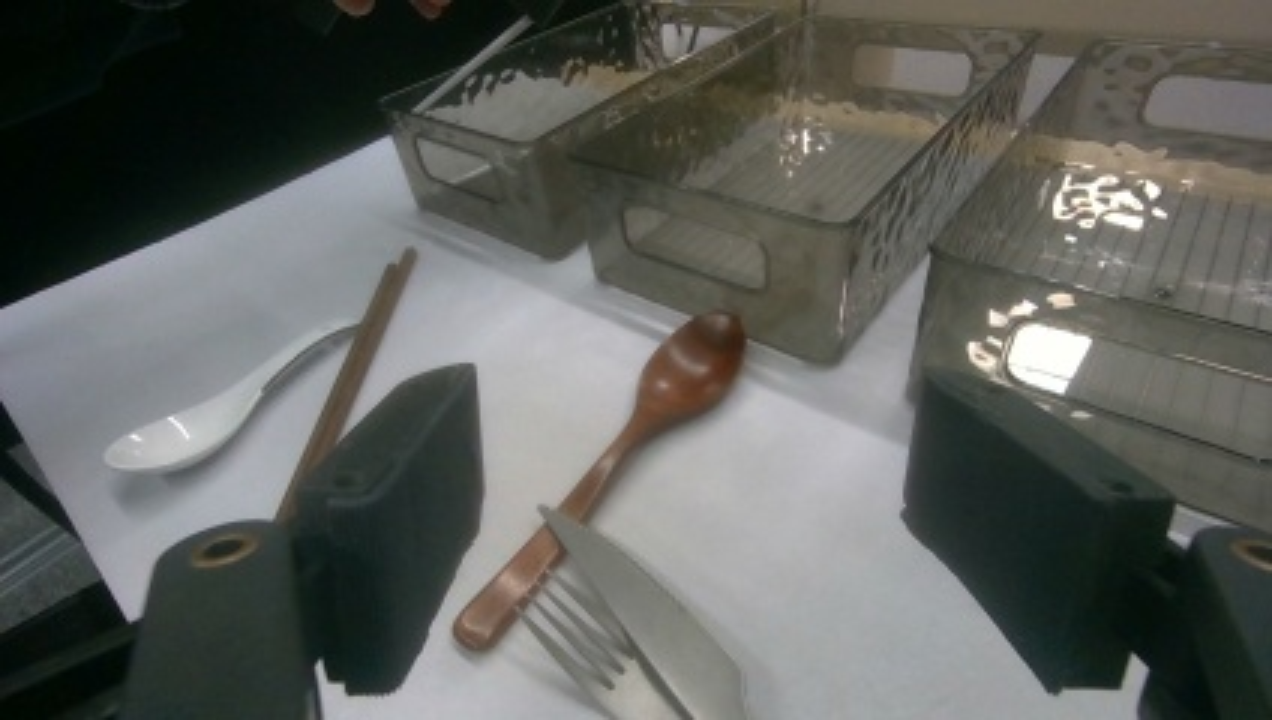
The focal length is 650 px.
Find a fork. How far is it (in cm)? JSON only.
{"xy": [598, 658], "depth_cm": 21.3}
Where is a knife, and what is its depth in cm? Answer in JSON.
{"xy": [694, 667], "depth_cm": 20.1}
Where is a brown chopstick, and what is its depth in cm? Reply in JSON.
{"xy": [346, 376], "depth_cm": 33.4}
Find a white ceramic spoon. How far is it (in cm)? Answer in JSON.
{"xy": [169, 442], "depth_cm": 31.6}
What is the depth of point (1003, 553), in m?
0.078
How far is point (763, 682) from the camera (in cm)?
20.4
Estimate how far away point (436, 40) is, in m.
0.696
